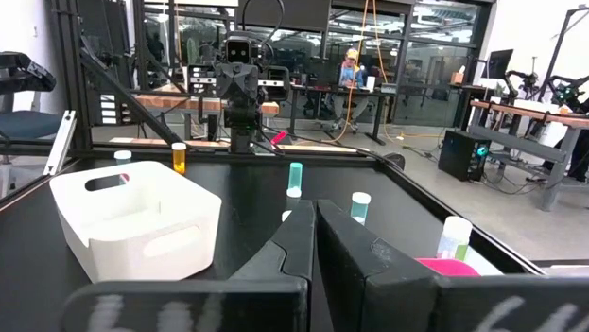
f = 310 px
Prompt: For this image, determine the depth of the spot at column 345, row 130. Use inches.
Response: 170.9 in

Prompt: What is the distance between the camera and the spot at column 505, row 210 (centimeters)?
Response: 254.3 cm

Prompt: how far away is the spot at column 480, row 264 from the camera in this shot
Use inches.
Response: 16.4 in

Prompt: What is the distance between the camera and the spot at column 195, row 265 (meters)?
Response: 0.343 m

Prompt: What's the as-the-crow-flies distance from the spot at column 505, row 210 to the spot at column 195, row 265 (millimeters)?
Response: 2888 mm

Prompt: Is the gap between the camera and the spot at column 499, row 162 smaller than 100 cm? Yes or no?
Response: No

